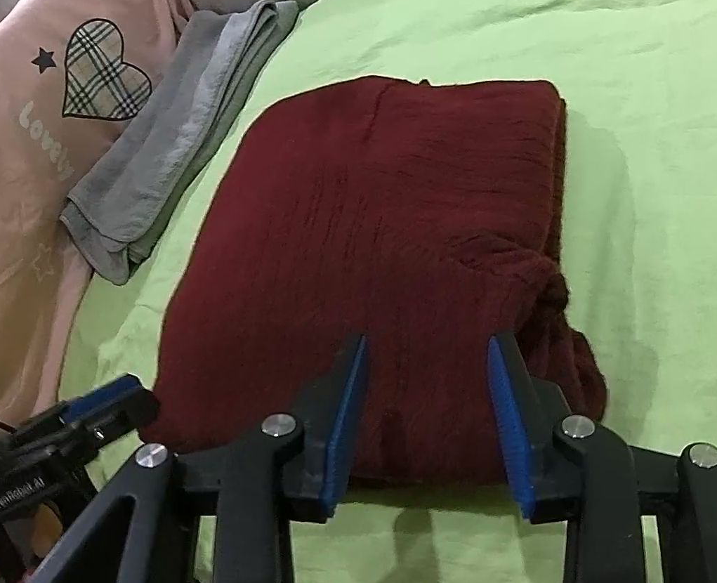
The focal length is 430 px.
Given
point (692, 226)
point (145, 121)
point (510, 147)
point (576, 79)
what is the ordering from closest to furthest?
point (692, 226), point (510, 147), point (576, 79), point (145, 121)

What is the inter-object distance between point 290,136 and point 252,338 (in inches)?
5.72

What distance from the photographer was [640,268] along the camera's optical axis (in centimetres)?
16.4

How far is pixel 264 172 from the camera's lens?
10.12 inches

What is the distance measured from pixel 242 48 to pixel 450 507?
0.624 m

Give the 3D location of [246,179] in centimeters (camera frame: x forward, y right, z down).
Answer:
(26.4, -7.3, -6.9)

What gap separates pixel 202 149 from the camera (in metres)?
0.550

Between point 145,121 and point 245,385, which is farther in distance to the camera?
point 145,121

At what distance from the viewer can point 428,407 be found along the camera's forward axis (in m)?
0.149

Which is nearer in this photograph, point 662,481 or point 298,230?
point 662,481

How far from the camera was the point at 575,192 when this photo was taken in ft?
0.680

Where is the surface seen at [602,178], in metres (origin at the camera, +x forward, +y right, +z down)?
(0.199, 0.130, -0.058)

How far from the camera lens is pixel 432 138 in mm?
224

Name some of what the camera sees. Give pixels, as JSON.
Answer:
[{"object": "pink pillow", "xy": [45, 102]}]

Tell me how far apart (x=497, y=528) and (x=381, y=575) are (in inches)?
2.33

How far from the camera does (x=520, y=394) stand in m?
0.091

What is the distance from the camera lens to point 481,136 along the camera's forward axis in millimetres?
205

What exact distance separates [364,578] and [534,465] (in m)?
0.146
